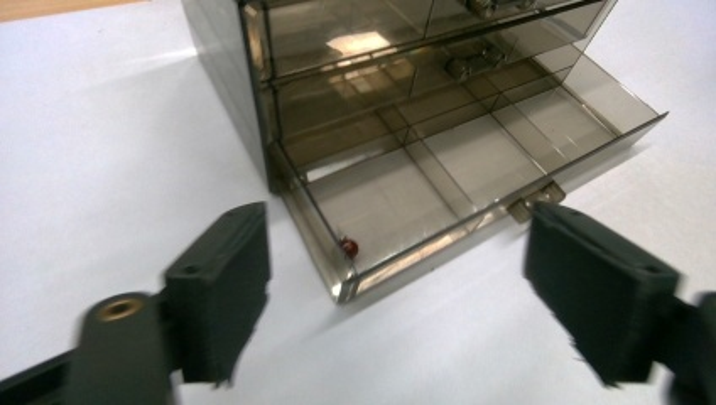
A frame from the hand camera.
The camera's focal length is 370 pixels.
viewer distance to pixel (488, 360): 16 centimeters
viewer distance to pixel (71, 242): 17 centimeters
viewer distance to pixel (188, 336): 7 centimeters
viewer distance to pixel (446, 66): 19 centimeters
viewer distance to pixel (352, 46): 15 centimeters
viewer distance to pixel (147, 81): 23 centimeters
